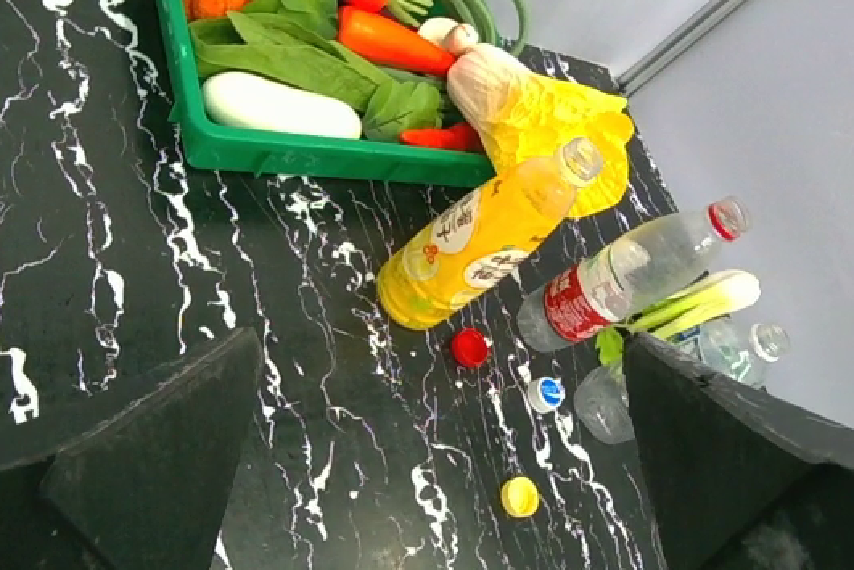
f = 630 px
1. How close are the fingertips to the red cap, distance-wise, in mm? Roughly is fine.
The distance separating the red cap from the fingertips is 401 millimeters.
